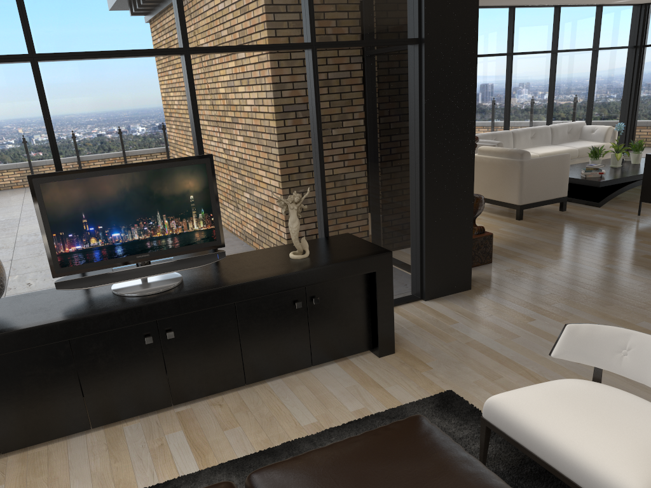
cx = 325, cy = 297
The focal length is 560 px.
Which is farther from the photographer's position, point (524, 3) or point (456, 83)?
point (524, 3)

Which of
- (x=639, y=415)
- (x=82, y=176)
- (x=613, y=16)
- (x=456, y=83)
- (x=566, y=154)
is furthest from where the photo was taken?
(x=613, y=16)

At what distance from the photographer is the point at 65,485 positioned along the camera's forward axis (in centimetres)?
280

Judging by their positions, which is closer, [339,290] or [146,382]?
[146,382]

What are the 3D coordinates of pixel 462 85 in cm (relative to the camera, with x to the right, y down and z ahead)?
(105, -163, 430)

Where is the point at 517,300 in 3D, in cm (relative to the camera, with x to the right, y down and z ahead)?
(159, 3, 464)

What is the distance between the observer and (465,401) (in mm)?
3251

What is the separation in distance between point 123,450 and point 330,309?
1.49m

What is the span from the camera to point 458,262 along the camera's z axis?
189 inches

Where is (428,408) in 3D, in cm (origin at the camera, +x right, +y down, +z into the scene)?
(59, 64, 321)

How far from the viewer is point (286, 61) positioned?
3.77 meters

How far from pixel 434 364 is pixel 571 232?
3617 millimetres

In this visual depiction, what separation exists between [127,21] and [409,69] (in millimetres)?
1991

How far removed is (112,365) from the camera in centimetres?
315

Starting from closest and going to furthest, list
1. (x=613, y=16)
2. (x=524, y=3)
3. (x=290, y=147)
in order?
(x=290, y=147)
(x=524, y=3)
(x=613, y=16)

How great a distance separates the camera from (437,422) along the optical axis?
3.06 metres

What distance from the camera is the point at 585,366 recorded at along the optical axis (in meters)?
3.55

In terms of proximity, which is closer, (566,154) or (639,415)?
(639,415)

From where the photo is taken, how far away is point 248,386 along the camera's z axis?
11.9 ft

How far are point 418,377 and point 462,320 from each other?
96 centimetres

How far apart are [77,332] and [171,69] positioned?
1719mm

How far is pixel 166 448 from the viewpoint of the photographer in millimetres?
3035

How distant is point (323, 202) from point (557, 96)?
769cm
